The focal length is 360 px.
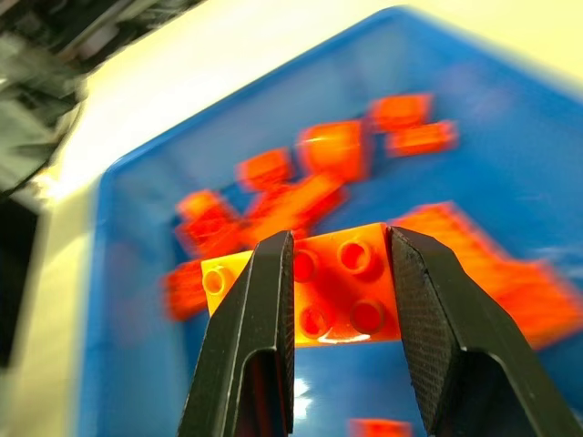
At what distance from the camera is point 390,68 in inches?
9.59

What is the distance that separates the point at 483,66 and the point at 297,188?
117 millimetres

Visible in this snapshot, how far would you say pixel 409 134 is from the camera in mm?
225

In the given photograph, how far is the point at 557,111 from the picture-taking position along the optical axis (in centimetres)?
13.8

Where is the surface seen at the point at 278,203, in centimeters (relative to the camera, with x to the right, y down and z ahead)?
(-0.6, -0.9, 22.6)

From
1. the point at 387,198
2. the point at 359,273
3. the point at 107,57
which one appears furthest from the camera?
the point at 107,57

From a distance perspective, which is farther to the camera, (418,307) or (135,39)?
(135,39)

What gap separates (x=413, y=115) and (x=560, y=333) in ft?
0.473

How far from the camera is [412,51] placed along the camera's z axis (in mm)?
219

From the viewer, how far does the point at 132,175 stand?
246mm

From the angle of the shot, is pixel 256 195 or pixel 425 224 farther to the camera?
pixel 256 195

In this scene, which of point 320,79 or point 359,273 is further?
point 320,79

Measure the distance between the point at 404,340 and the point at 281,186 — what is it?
162mm

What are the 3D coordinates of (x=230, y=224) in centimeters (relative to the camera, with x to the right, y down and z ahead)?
(-3.6, 0.4, 22.4)

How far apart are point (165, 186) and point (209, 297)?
6.36 inches

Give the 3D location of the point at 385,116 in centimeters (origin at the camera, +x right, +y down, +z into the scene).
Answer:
(6.3, -6.6, 23.3)

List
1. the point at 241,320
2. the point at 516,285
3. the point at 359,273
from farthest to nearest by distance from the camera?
the point at 516,285, the point at 359,273, the point at 241,320

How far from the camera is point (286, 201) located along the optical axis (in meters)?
0.223

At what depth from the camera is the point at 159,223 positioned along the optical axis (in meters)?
0.267

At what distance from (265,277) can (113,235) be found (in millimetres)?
173

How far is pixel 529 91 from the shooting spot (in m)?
0.149

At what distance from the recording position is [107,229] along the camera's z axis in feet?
0.691
